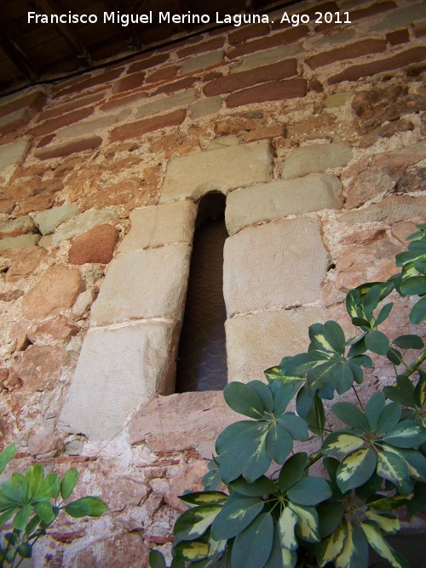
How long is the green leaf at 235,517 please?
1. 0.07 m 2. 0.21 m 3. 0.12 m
3
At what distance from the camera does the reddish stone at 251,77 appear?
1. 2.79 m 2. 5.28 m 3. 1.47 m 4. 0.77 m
1
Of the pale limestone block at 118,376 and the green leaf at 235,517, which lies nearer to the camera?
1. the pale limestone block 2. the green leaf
2
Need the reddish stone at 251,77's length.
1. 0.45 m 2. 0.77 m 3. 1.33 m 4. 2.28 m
1
